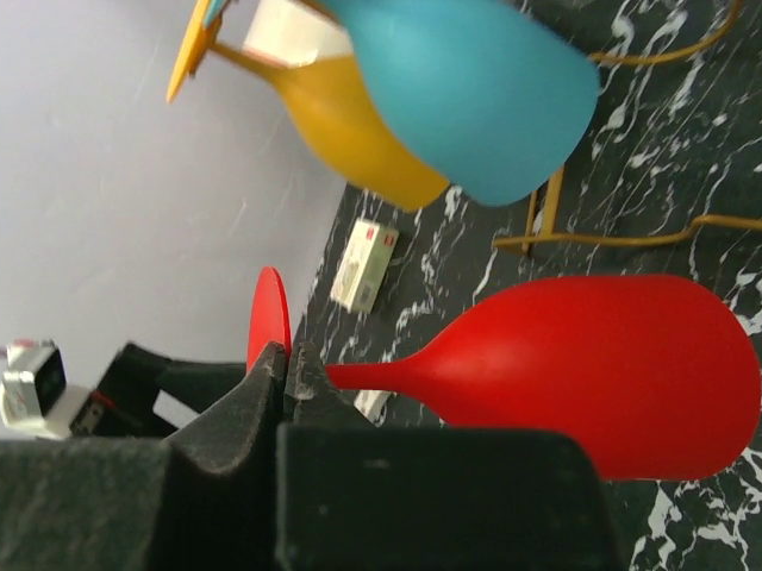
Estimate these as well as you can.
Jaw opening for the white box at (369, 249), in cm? 6.0 cm
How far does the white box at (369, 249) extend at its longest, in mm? 114 mm
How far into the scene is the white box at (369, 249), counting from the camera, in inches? 25.4 in
